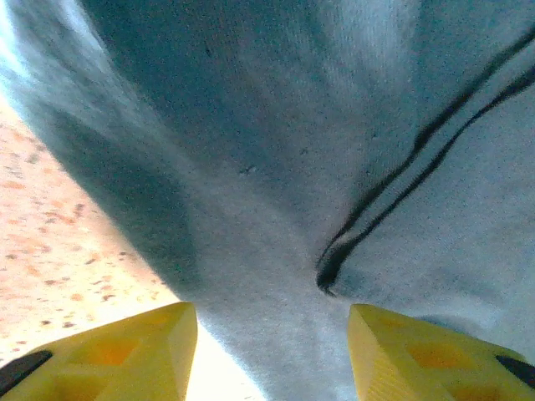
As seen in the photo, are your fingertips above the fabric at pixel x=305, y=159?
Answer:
no
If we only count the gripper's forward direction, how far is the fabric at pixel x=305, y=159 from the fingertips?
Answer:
about 1.9 centimetres
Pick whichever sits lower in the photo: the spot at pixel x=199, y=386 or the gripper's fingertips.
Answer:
the spot at pixel x=199, y=386
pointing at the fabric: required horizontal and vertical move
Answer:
right by 0.9 centimetres / up by 4.2 centimetres
